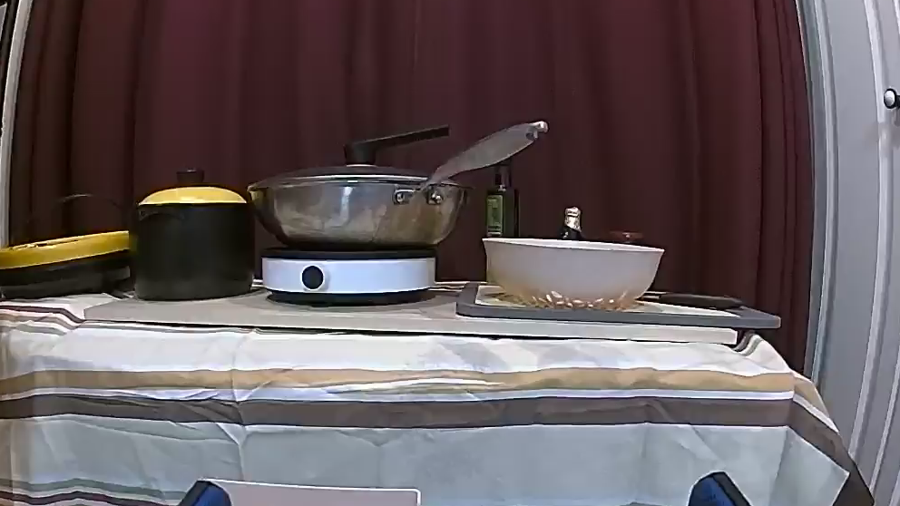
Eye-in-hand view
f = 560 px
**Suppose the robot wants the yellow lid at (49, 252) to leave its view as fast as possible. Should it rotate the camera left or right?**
Right.

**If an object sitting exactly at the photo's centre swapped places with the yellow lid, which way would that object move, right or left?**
Left.

